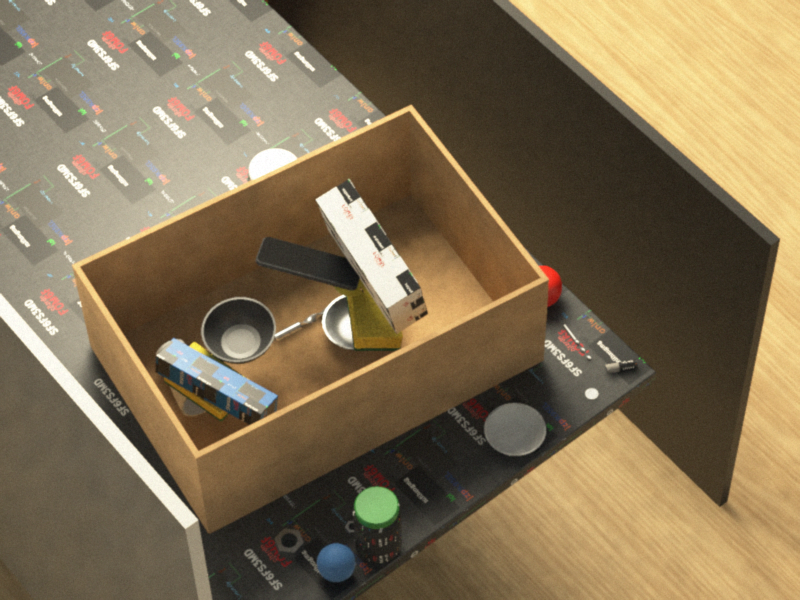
[request] Is the bowl at (515,429) out past 8 m from the camera?
[reply] no
[request] At what distance from the camera does the phone at (307,263) appear, in meters? Digits only.
[reply] 3.53
[request] Measured from the camera, is the surface at (477,181) farther than the jar at (377,525)?
[reply] yes
